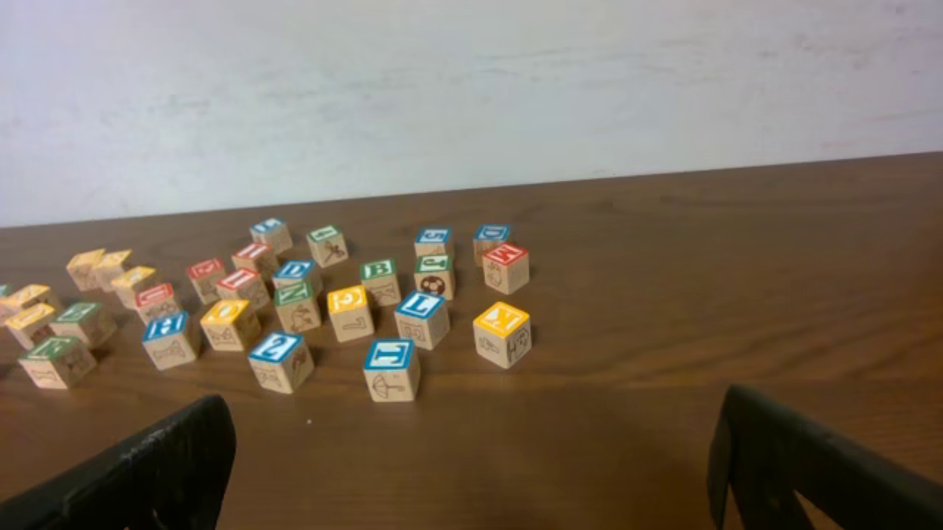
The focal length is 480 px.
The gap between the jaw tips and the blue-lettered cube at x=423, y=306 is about 268 mm.
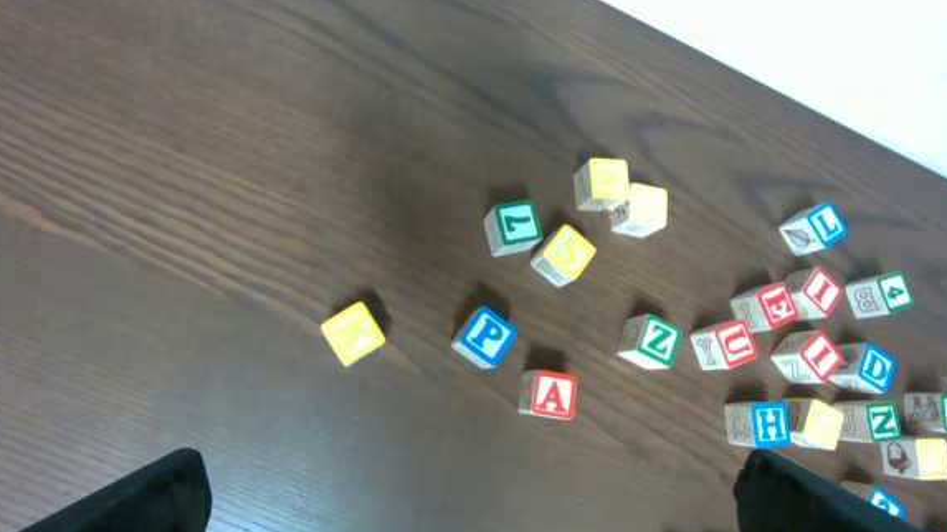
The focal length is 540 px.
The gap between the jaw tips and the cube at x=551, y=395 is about 267 mm.
